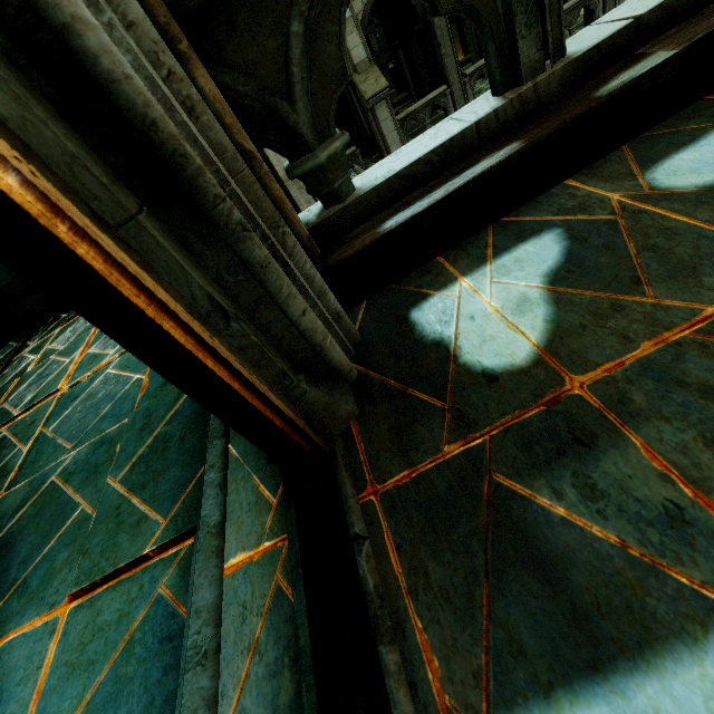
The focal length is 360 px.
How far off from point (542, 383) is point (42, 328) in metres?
7.17

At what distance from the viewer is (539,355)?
1.02 meters

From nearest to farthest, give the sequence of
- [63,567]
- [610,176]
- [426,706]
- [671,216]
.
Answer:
[426,706] → [671,216] → [610,176] → [63,567]

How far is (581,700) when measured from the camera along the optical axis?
578 millimetres

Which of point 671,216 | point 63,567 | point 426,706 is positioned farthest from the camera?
point 63,567

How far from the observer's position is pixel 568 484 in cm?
78

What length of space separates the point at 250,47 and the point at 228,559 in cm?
167

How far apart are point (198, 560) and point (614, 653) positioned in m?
1.06

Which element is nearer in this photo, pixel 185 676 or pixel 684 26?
pixel 185 676

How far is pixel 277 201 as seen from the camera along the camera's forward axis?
4.67 ft

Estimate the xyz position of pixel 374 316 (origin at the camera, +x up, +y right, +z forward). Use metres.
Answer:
(0.17, 0.07, 1.51)

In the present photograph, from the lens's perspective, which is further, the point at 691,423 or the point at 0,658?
the point at 0,658

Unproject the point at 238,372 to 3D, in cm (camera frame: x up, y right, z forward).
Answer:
(-4, -28, 85)

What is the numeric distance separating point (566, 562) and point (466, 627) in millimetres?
233

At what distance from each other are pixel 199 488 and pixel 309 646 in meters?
0.92

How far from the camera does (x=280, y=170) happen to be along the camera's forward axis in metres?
3.72

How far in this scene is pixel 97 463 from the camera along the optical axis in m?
2.11

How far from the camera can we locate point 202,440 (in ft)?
5.66

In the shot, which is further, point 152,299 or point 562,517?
point 562,517

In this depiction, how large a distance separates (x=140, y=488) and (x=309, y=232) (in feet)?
4.75

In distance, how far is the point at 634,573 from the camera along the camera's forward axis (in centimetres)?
64

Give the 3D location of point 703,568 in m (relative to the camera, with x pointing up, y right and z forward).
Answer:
(-0.36, 0.59, 0.61)

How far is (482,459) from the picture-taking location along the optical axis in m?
0.91
